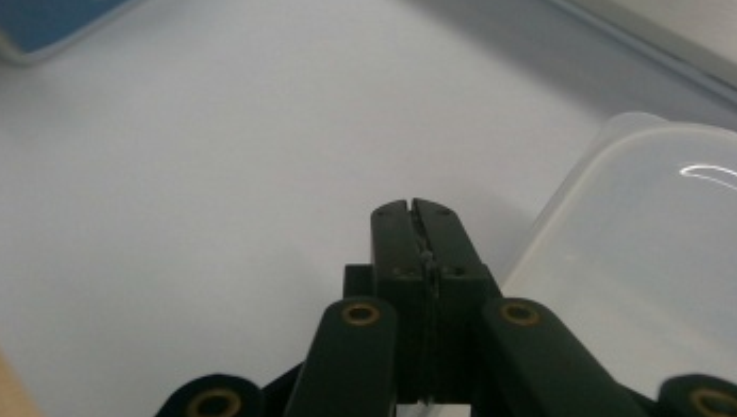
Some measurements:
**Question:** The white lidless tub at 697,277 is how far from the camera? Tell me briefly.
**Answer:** 6.1 inches, roughly.

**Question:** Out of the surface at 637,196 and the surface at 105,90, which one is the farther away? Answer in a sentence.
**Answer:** The surface at 105,90 is further away.

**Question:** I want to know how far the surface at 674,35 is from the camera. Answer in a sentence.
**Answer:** The depth is 7.3 inches.

